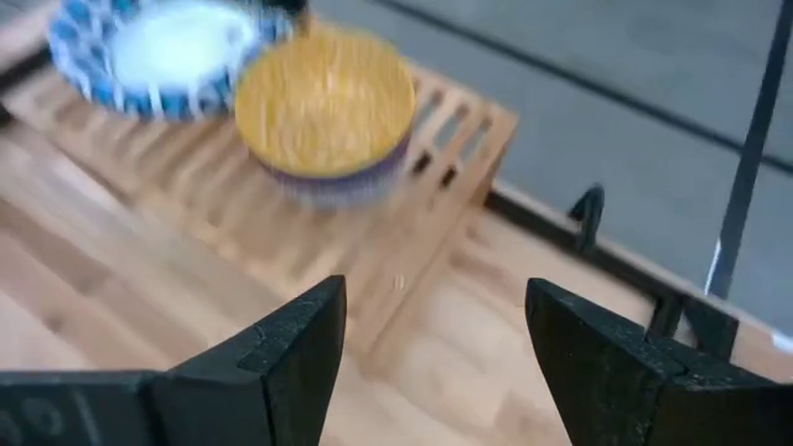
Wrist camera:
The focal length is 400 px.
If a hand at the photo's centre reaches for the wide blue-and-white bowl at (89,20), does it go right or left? left
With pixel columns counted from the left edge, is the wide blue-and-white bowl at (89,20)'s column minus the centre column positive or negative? negative
